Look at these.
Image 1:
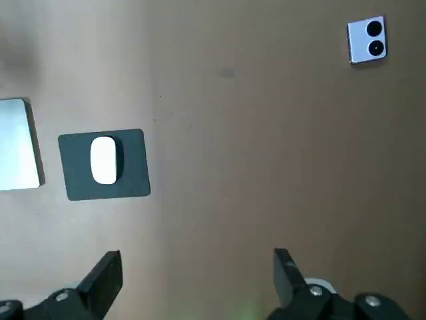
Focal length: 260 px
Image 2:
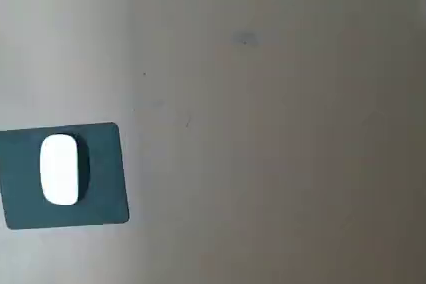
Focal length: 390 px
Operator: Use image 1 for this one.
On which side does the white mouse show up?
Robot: Left
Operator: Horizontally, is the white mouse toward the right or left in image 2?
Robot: Left
